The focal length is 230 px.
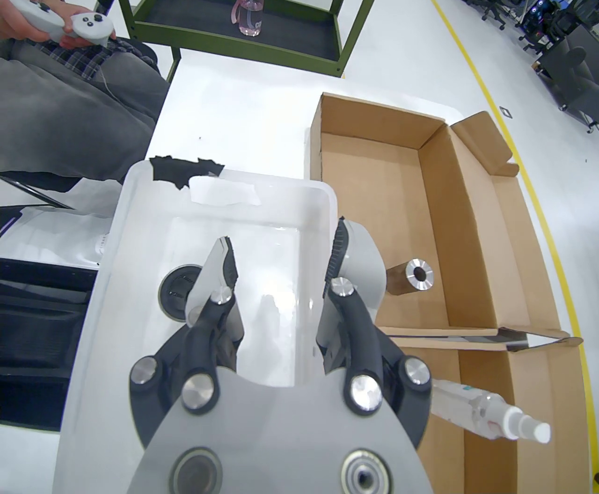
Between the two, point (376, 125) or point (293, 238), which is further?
point (376, 125)

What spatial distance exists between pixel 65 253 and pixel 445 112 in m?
0.876

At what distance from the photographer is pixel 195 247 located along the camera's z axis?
11.19 inches

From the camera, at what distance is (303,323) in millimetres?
270

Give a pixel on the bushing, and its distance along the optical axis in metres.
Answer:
[412, 278], 0.262 metres

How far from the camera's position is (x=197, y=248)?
0.933 feet

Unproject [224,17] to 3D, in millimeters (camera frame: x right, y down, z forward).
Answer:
(-239, -770, 739)

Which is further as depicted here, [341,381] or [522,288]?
[522,288]

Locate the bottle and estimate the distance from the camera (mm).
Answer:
(482,414), 178 mm

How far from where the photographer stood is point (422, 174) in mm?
389

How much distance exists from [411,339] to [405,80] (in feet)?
6.253

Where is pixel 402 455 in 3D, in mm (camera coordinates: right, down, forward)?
(25, 49, 46)

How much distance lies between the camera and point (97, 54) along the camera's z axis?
1.334ft

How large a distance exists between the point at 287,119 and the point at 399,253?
0.287 metres

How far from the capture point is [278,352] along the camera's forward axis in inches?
10.32

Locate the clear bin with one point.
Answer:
(108,281)

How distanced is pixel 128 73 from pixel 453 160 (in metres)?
0.625

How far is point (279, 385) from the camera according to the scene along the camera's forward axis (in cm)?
25.0

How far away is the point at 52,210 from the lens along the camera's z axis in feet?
1.632

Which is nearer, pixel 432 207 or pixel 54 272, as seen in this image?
pixel 432 207
